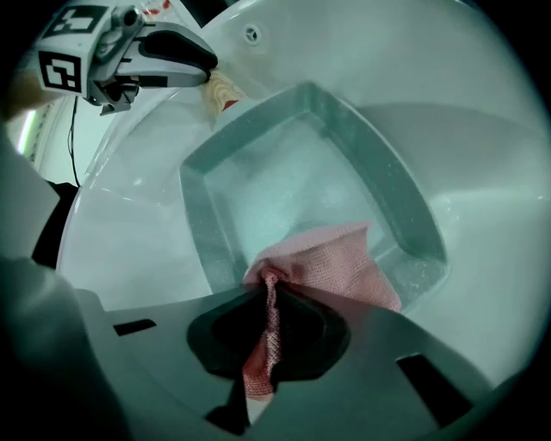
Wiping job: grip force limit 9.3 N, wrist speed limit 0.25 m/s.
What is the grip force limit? 9.3 N
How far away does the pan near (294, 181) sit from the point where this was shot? 11.6 centimetres
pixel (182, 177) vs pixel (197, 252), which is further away Pixel (182, 177)
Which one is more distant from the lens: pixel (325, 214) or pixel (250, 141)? Pixel (250, 141)
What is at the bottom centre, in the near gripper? A pink cloth
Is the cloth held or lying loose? Held by the gripper
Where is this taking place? In a white basin
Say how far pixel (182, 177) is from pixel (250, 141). 8.1 centimetres
